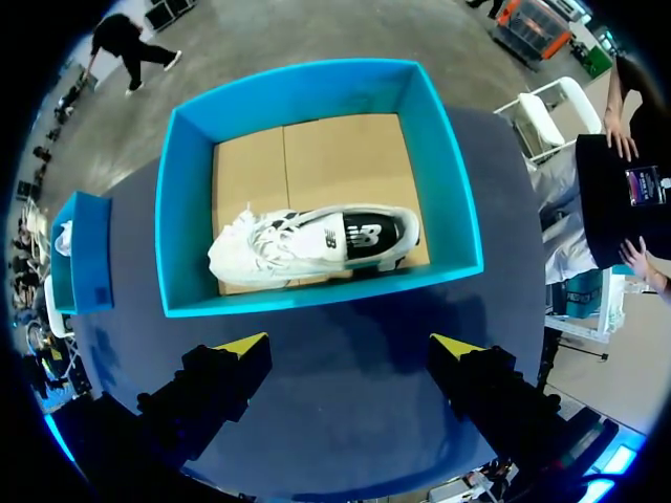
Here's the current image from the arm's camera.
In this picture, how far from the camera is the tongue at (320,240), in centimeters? That's 23.7 centimeters.
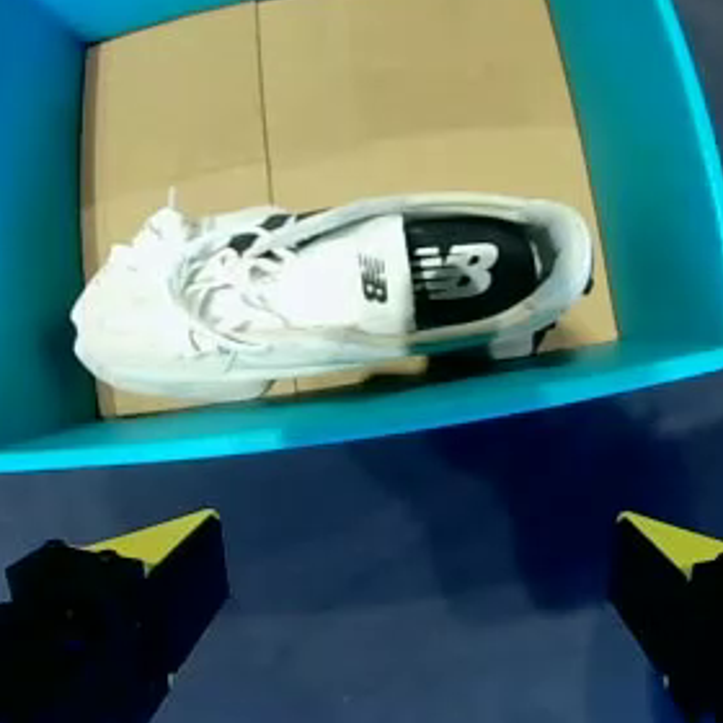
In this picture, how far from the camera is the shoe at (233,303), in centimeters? That's 24.6 centimeters.
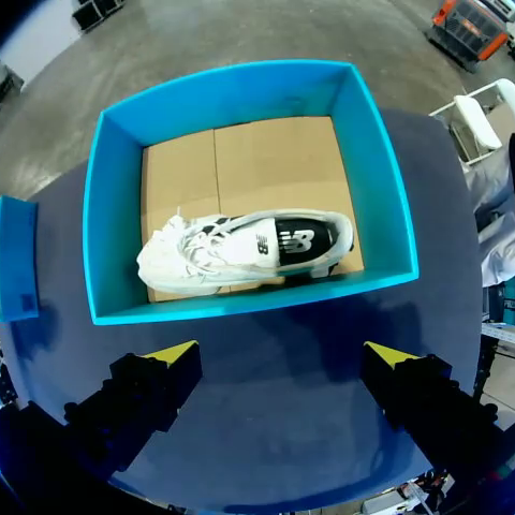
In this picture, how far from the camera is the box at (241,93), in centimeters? That's 26.0 centimeters.
